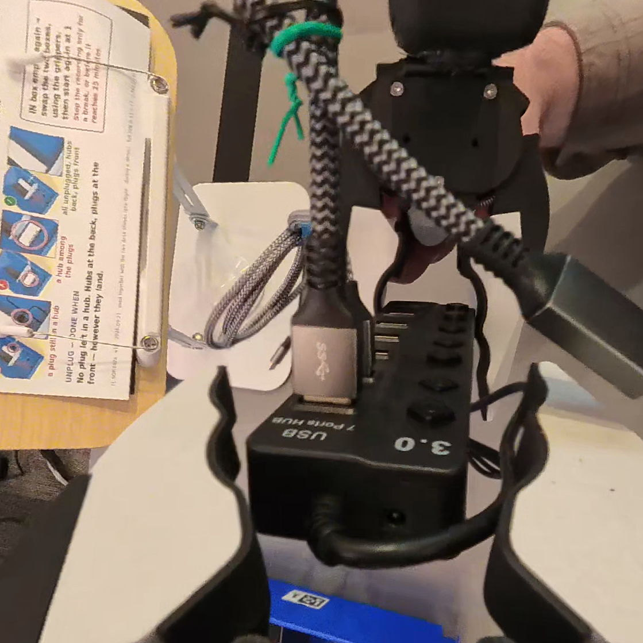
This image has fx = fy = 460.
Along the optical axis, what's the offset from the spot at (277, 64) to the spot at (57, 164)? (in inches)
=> About -8.3 inches
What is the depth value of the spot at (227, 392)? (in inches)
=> About 4.7 inches
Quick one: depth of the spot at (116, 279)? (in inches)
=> About 14.3 inches
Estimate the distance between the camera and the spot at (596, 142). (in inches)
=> About 12.0 inches
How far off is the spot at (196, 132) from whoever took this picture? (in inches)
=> About 24.0 inches
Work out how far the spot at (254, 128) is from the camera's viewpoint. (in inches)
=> About 22.8 inches
